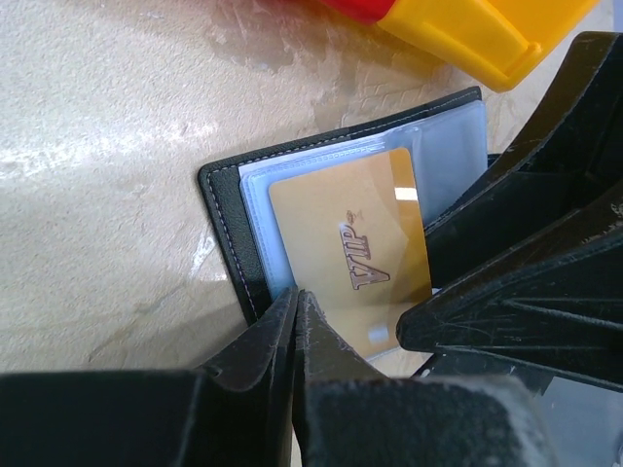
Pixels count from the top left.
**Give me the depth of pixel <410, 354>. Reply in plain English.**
Seen from the camera, pixel <410, 354> lies at a depth of 21.5 cm.

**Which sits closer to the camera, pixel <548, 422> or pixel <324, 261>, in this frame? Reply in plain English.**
When pixel <548, 422> and pixel <324, 261> are compared by distance to the camera, the closer is pixel <324, 261>.

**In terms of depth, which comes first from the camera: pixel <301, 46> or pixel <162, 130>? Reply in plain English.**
Of pixel <301, 46> and pixel <162, 130>, the one in front from the camera's view is pixel <162, 130>.

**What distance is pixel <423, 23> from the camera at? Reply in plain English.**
From the lens, pixel <423, 23> is about 15.1 cm away.

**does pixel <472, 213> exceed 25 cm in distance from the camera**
Nope.

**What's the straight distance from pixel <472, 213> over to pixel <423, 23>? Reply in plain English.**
The segment joining pixel <472, 213> and pixel <423, 23> has a length of 7.9 cm.

